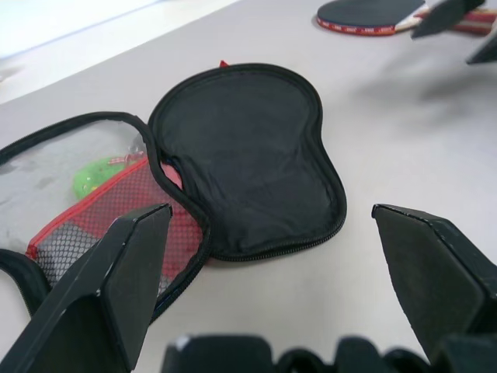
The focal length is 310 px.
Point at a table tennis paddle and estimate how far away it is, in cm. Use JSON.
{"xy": [344, 22], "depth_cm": 43.1}
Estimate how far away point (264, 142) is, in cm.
27.7
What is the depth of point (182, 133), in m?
0.293
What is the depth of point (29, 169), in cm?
29.0
